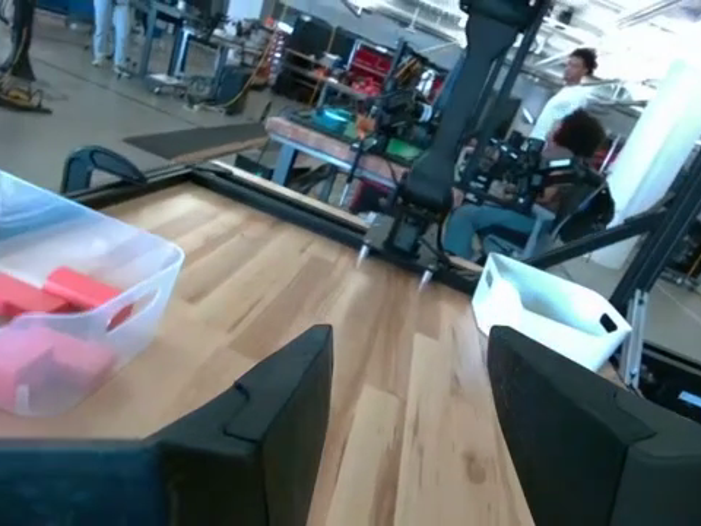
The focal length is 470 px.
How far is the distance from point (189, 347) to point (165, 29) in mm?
5484

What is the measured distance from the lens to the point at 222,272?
21.72 inches

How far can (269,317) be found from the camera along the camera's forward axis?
49.5 centimetres

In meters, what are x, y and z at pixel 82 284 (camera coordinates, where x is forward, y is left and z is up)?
(0.389, 0.214, -0.017)

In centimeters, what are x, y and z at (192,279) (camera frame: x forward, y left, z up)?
(51.0, 16.7, -1.8)

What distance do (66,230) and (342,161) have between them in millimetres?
1458

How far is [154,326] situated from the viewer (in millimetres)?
383

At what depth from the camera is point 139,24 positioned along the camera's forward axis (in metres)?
4.982

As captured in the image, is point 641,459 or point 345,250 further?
point 345,250

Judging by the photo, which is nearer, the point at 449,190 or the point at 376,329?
the point at 376,329

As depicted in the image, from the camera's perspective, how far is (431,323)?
0.615 m

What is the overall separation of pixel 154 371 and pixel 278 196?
19.93 inches

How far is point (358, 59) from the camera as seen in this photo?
4582 mm

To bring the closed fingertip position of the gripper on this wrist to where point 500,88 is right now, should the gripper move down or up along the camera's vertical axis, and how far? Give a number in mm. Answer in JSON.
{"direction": "up", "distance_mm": 267}

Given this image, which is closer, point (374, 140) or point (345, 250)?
point (345, 250)

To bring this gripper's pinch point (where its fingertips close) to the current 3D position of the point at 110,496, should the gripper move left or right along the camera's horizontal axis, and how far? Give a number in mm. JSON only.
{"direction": "left", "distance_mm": 34}

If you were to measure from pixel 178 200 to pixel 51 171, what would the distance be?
108.89 inches

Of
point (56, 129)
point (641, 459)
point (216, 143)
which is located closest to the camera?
point (641, 459)

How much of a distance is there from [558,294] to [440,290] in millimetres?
187

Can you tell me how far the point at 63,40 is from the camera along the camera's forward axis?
5603 millimetres

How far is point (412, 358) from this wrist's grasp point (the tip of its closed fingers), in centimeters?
41.9

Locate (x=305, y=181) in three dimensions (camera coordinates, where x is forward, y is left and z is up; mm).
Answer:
(2383, 218, 403)

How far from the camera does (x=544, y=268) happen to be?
2.466ft

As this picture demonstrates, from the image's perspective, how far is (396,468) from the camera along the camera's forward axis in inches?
14.08

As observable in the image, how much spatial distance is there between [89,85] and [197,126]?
127.9 centimetres

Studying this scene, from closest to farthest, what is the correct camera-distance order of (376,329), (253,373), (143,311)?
(253,373)
(143,311)
(376,329)

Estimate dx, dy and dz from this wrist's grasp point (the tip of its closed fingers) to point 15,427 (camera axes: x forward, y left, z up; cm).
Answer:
(17.8, 21.4, -7.7)
